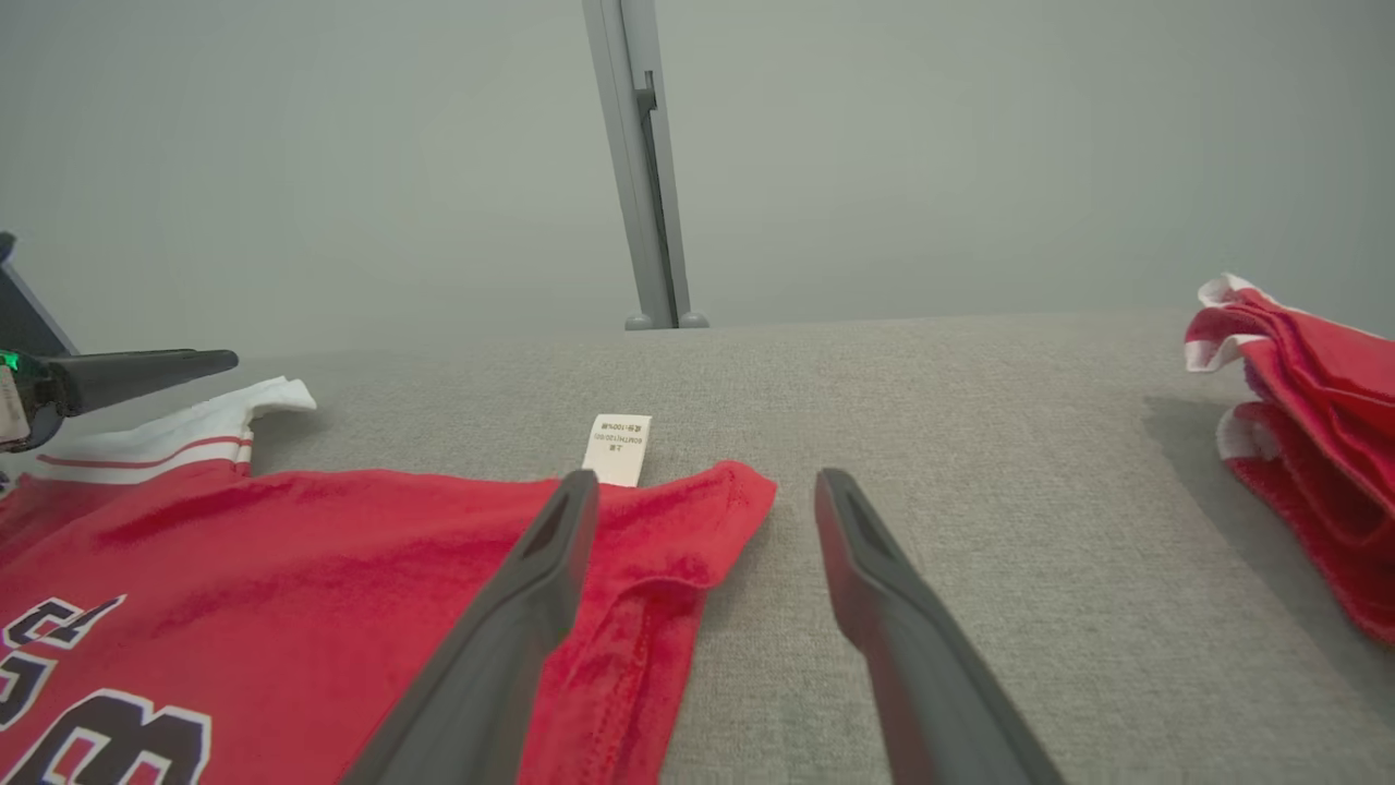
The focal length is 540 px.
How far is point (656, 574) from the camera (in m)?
0.171
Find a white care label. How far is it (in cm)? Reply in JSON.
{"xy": [617, 447], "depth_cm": 22.5}
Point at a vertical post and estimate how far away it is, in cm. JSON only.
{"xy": [644, 185], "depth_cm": 63.4}
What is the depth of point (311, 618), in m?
0.181
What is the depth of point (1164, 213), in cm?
56.1
